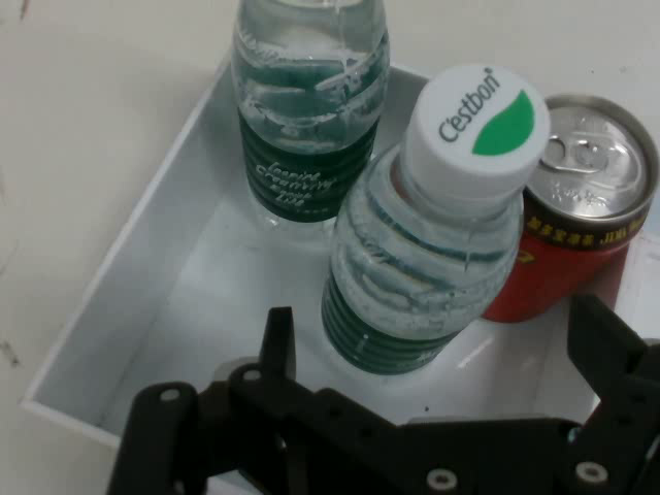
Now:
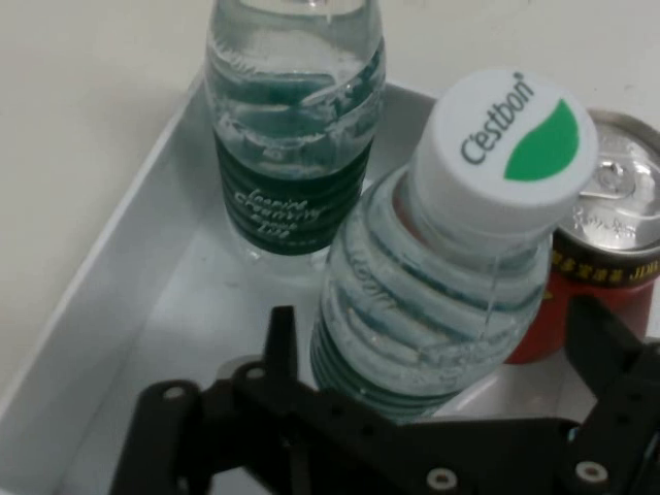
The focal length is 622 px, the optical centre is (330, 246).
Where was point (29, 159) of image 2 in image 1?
[69, 133]
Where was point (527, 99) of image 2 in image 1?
[494, 90]
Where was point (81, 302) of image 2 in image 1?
[124, 259]
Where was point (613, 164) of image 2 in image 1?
[588, 142]
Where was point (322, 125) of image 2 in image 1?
[333, 106]
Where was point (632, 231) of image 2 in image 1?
[603, 201]
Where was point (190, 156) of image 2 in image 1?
[216, 132]
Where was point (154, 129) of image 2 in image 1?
[181, 106]
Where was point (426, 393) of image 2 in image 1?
[418, 337]
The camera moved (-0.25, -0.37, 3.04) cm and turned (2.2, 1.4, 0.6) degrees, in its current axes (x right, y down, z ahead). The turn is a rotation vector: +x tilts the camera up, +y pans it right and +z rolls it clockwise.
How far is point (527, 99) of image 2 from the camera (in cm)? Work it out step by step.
Match in image 1: (494, 90)
Lens distortion: small
Corrected for the turn = (494, 90) rotated by (-2.2, -1.4, -0.6) degrees = (475, 114)
Parallax in x = 475 - 527 = -52 px
Pixels from centre = 475 - 330 = 145 px
Depth = (focal length * move right - pixels from centre * move ahead) / parallax = (622 * (-0.25) - 145 * 3.04) / (-52) = (-155.5 - 440.8) / (-52) = -596.3 / (-52) = 11.5 cm
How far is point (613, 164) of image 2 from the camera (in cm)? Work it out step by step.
Match in image 1: (588, 142)
Lens distortion: small
Corrected for the turn = (588, 142) rotated by (-2.2, -1.4, -0.6) degrees = (568, 165)
Parallax in x = 568 - 613 = -45 px
Pixels from centre = 568 - 330 = 238 px
Depth = (focal length * move right - pixels from centre * move ahead) / parallax = (622 * (-0.25) - 238 * 3.04) / (-45) = (-155.5 - 723.52) / (-45) = -879.02 / (-45) = 19.5 cm
